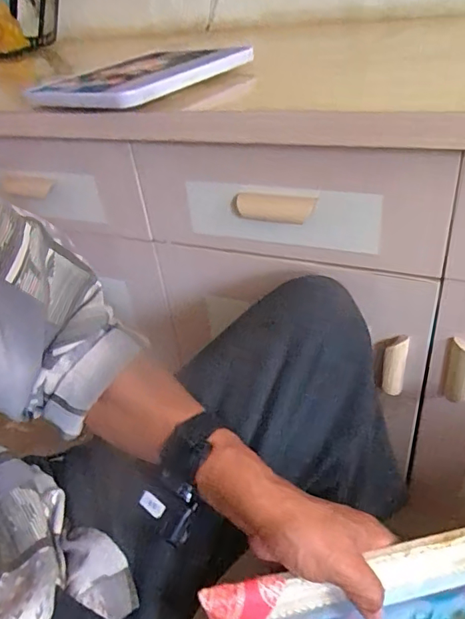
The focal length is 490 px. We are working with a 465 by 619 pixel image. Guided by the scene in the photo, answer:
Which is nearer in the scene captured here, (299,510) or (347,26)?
(299,510)

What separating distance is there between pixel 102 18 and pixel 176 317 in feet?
2.897

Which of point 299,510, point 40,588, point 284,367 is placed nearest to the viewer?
point 40,588

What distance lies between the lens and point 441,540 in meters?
0.380

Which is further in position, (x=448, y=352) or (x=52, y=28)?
(x=52, y=28)

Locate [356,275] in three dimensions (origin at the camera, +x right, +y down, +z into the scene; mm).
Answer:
(150, -41, 592)

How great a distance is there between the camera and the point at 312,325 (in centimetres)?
50.0

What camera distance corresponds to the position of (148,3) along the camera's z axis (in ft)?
3.526

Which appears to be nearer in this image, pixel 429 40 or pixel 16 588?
pixel 16 588

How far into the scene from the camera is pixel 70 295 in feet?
1.338

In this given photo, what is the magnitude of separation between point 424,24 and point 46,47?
0.810m

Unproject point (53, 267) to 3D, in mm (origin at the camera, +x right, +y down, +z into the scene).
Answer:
(-147, -35, 402)

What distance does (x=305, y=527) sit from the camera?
1.180 ft

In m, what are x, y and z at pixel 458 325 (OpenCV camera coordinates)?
(0.265, 0.018, 0.576)

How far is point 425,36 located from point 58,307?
81.1 centimetres

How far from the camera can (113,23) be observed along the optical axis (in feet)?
3.888

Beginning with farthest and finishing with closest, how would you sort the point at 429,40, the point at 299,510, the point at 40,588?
the point at 429,40, the point at 299,510, the point at 40,588

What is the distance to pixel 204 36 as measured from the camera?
3.431 feet

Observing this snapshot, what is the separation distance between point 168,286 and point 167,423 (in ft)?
1.160

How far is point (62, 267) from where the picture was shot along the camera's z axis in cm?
40.5

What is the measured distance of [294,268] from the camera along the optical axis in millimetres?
627

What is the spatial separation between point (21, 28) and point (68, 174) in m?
0.692

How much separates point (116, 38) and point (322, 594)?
1.175 metres
